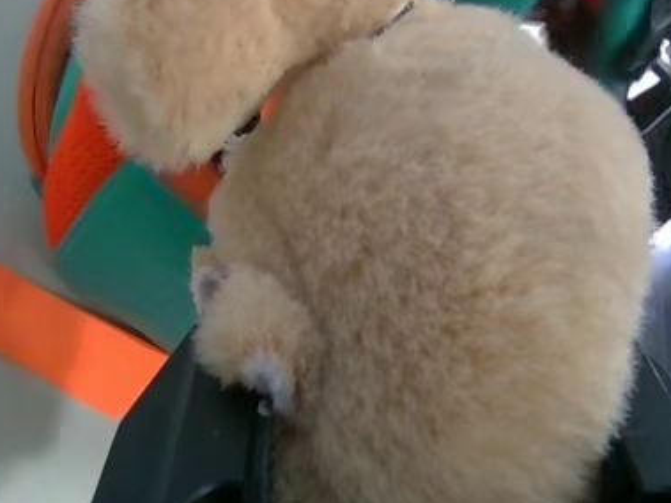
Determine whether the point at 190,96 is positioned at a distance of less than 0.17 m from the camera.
Yes

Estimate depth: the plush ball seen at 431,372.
0.061 m

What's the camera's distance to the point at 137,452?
0.064 m

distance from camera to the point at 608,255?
0.065 m

